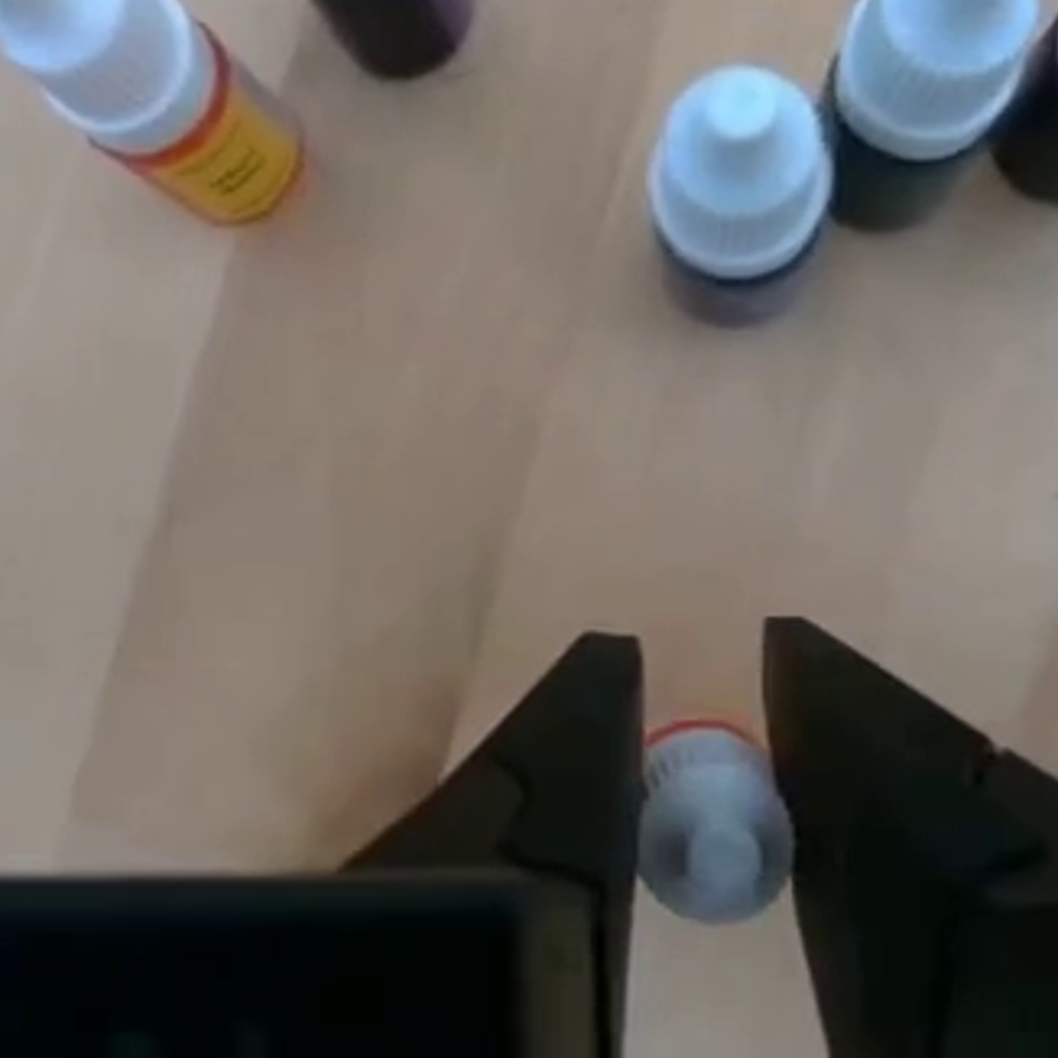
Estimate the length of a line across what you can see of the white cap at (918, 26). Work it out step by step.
Actual span: about 1.6 cm
Edge pixels: (858, 6), (1021, 60)
Apparent span = sqrt((1021 - 858)^2 + (60 - 6)^2) = 172 px
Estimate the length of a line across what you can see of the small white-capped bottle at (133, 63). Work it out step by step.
Actual span: about 1.7 cm
Edge pixels: (71, 126), (186, 11)
Apparent span = sqrt((186 - 71)^2 + (126 - 11)^2) = 163 px
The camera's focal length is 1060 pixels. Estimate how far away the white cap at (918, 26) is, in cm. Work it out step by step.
Distance = focal length * actual span / apparent span = 1060 * 1.6 / 172 = 9.9 cm
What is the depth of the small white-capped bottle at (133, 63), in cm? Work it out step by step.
Distance = focal length * actual span / apparent span = 1060 * 1.7 / 163 = 11.1 cm
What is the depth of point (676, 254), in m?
0.11
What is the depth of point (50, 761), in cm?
13.8
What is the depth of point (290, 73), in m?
0.14
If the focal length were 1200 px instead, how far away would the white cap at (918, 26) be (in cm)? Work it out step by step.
Distance = focal length * actual span / apparent span = 1200 * 1.6 / 172 = 11.2 cm
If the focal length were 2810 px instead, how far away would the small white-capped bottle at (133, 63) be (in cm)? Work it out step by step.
Distance = focal length * actual span / apparent span = 2810 * 1.7 / 163 = 29.3 cm
